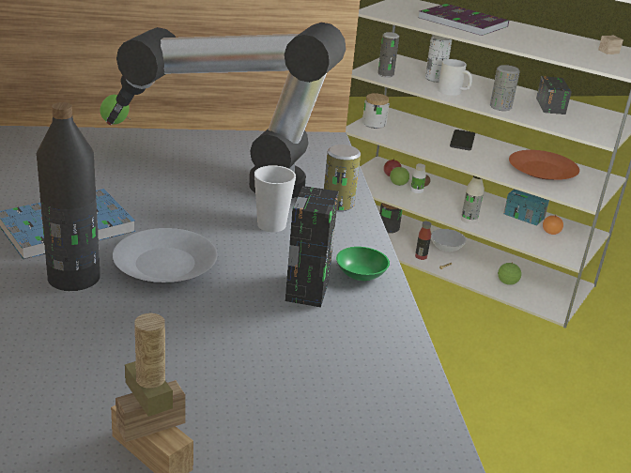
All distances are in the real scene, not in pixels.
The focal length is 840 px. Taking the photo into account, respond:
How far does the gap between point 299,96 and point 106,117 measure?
0.461m

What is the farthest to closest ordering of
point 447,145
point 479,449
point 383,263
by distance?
point 447,145 → point 479,449 → point 383,263

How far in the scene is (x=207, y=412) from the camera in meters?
1.169

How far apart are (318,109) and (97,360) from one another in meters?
1.046

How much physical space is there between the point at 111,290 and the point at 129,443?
1.244ft

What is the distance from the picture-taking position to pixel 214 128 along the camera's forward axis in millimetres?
2088

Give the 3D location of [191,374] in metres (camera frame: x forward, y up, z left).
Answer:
(1.235, -0.204, 0.183)

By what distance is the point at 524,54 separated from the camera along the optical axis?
93.90 inches

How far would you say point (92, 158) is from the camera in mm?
1316

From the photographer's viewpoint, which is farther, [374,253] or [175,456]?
[374,253]

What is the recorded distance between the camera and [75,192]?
1308 millimetres

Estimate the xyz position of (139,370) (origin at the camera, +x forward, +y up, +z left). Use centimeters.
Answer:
(100.2, -16.0, 21.0)

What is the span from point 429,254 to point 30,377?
1.928 metres

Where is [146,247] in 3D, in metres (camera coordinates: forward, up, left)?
(1.520, -0.020, 0.305)

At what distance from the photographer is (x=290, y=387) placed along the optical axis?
1232mm

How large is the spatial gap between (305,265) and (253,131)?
732mm

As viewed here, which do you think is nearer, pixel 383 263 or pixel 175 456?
pixel 175 456

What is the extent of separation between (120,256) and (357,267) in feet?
1.381

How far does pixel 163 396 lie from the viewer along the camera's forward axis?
3.305 feet

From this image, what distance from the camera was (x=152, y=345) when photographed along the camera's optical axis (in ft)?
3.215

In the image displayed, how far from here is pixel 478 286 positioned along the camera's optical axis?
279.3 cm

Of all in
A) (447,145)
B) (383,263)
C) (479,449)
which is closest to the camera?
(383,263)
